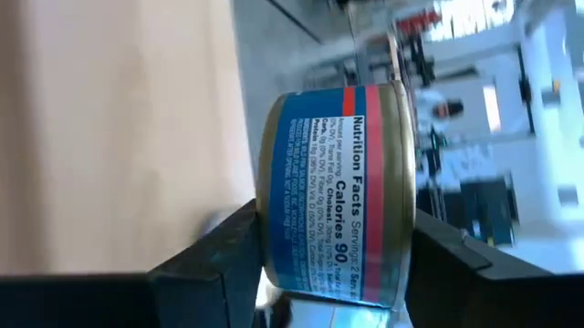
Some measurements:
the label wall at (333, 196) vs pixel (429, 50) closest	The label wall at (333, 196).
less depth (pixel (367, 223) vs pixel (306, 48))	Pixel (367, 223).
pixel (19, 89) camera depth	188 mm.
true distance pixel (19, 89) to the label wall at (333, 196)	221 mm.
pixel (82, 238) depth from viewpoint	170 mm.
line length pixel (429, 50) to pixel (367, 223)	3744 mm.
